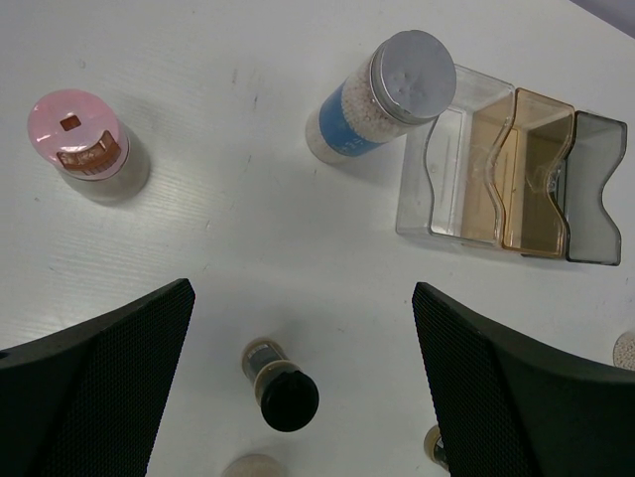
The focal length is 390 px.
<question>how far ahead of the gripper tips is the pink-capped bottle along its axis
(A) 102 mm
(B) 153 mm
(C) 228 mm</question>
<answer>A</answer>
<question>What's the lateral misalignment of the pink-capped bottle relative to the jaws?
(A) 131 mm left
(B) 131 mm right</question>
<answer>A</answer>
